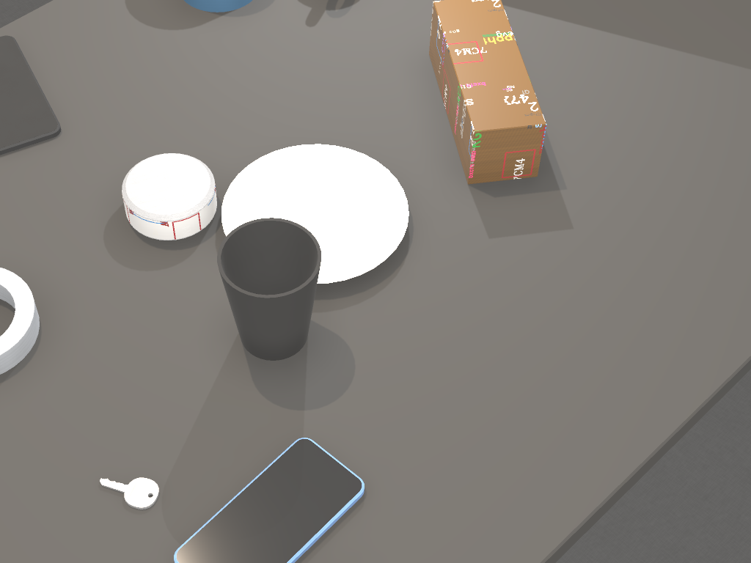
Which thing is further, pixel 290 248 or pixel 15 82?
pixel 15 82

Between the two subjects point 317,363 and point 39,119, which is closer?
point 317,363

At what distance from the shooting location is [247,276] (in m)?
1.08

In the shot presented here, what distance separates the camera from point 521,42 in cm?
135.0

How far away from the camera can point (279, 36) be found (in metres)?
1.35

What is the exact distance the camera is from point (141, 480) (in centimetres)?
100.4

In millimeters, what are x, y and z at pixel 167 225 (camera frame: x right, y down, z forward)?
(-188, -51, 1143)

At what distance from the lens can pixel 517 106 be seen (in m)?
1.18

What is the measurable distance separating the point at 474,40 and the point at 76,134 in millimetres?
401

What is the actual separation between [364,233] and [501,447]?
0.826 feet

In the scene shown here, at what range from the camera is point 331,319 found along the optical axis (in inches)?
43.79

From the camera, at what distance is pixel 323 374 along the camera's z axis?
1.08 meters

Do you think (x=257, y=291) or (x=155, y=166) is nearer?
(x=257, y=291)

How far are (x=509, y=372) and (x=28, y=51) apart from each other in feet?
2.03

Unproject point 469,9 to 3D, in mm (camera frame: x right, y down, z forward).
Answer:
(94, -272, 1270)

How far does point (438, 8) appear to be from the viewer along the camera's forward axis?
50.02 inches

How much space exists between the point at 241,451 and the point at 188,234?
0.23 metres
